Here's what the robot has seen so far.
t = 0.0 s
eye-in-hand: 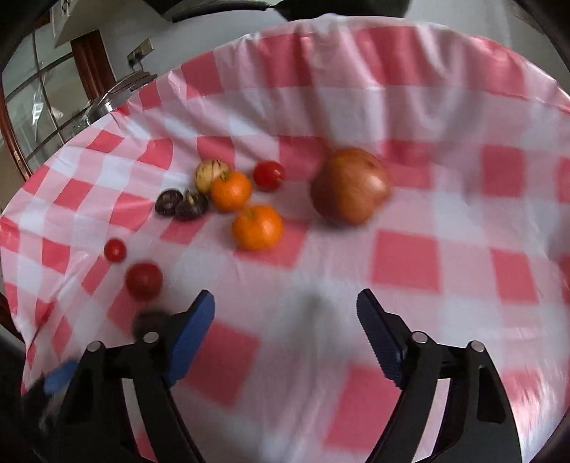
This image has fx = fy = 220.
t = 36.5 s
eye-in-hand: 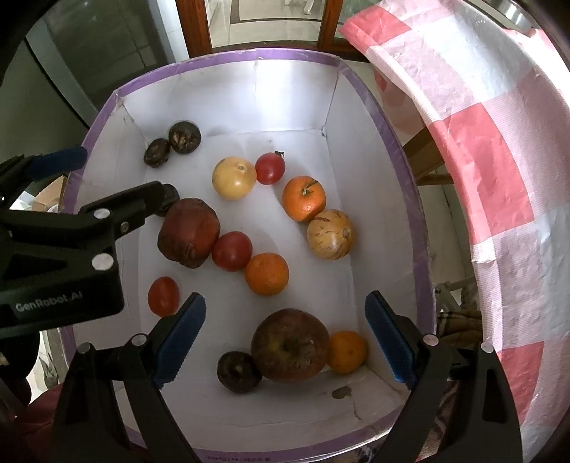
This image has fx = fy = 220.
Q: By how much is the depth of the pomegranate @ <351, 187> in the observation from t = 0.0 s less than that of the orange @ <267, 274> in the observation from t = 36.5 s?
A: 5.2 centimetres.
